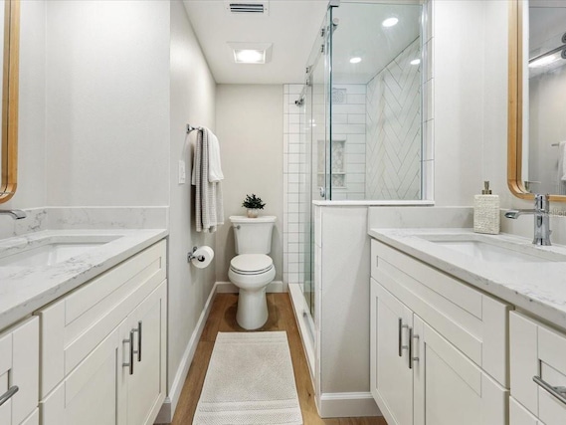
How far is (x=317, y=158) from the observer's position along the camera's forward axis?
218cm

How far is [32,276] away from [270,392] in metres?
1.42

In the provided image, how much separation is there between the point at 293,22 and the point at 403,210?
145 centimetres

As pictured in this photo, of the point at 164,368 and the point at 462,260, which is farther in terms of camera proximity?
the point at 164,368

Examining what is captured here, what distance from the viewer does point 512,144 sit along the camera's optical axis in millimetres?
1383

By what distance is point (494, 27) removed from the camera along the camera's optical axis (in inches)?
58.9

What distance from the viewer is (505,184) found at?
1451mm

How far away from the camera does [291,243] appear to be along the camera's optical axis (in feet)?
10.8

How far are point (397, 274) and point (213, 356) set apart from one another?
1.44 m

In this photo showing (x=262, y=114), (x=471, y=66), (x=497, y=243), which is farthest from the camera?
(x=262, y=114)

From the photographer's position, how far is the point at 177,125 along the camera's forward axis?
5.52 ft

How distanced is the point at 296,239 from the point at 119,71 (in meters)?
2.27

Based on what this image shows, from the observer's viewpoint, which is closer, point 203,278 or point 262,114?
point 203,278

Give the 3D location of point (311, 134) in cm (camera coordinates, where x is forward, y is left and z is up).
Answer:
(248, -23, 62)

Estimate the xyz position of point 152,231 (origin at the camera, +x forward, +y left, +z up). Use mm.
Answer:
(1453, 621, -90)

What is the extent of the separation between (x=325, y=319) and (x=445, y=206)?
2.70 feet

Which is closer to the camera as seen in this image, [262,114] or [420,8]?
[420,8]

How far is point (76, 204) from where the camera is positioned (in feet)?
4.88

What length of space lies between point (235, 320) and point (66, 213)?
5.26ft

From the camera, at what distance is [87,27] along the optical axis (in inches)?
57.9

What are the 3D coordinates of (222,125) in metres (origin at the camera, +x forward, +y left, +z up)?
(3.23, 0.64, 0.91)

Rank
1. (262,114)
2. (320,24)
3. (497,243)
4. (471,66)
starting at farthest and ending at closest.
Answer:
(262,114), (320,24), (471,66), (497,243)

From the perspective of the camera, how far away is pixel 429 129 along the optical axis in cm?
161
